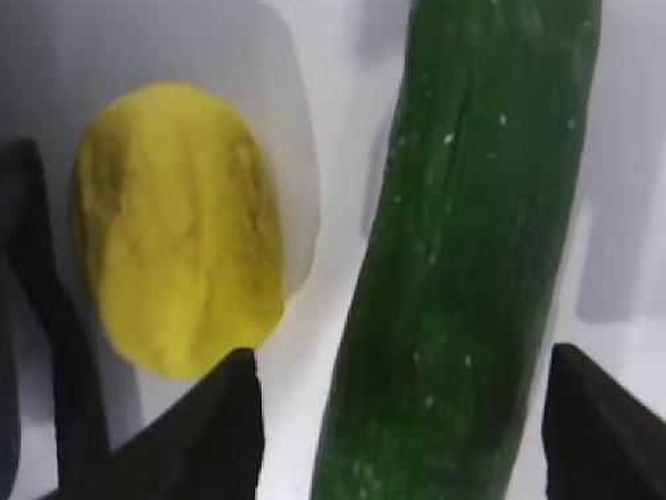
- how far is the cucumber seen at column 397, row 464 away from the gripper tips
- It measures 14 mm.
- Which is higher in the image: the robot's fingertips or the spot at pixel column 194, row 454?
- In the image, the robot's fingertips appear higher than the spot at pixel column 194, row 454.
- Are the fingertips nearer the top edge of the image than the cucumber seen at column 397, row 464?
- Yes.
